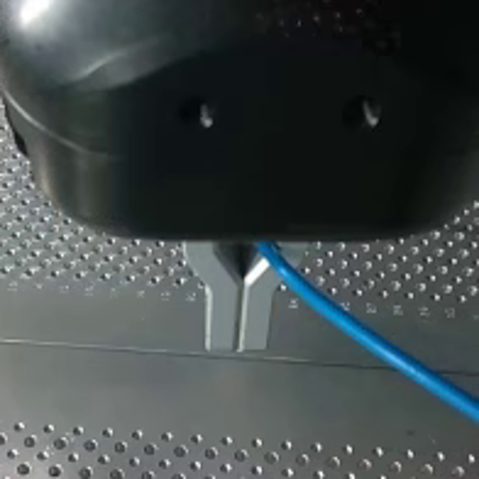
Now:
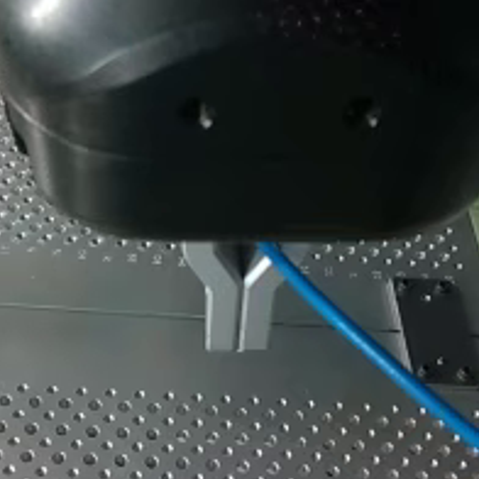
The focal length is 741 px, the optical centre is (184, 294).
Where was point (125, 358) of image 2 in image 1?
[240, 404]
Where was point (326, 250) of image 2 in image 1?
[446, 290]
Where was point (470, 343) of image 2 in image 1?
out of view
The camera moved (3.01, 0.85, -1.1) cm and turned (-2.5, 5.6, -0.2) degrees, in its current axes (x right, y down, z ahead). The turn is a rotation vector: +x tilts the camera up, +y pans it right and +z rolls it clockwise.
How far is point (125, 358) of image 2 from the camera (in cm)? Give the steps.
Same point in image 1: (240, 404)
Lens distortion: small
Corrected for the turn = (240, 404) rotated by (2.5, -5.6, 0.2) degrees = (167, 371)
Disparity in x = 167 - 125 = 42 px
Pixels from centre = 167 - 184 = -17 px
Depth = (focal length × move right - pixels from centre × move ahead) / disparity = (741 × 3.01 - (-17) × (-1.1)) / 42 = (2230.41 - 18.7) / 42 = 2211.71 / 42 = 52.7 cm
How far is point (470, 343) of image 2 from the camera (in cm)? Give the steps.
Same point in image 1: out of view, so can't triangulate
Depth ≈ 56.7 cm
